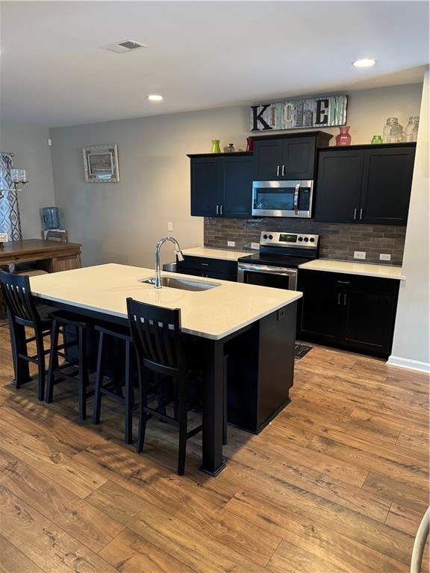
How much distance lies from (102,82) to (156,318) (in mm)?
2807

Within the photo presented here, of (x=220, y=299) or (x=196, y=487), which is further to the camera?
(x=220, y=299)

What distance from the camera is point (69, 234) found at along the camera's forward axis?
7082 mm

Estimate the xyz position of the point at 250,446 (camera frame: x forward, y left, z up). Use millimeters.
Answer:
(2461, -223, -1009)

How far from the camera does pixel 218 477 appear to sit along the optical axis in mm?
2191

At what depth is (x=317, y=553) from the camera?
5.68 feet

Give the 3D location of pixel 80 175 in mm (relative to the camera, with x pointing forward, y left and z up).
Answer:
(6613, 2269, 1877)

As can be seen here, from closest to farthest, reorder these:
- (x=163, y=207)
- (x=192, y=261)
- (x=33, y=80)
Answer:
1. (x=33, y=80)
2. (x=192, y=261)
3. (x=163, y=207)

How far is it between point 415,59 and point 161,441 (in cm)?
336

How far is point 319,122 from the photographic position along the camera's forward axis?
4.16m

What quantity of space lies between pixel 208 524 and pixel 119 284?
1.76 meters

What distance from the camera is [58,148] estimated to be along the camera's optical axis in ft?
22.3

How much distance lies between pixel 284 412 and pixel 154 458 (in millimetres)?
1021

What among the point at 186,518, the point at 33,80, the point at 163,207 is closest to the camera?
the point at 186,518

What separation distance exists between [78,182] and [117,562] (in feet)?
20.0

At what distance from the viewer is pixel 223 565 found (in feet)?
5.46

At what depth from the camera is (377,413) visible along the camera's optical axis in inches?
113

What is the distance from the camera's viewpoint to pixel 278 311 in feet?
8.47

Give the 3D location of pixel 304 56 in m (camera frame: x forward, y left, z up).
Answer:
(2.95, -0.68, 1.74)

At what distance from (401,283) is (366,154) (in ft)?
4.13

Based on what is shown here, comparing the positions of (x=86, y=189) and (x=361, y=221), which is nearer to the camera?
(x=361, y=221)

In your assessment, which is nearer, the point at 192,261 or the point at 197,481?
the point at 197,481

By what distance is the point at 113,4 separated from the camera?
212cm
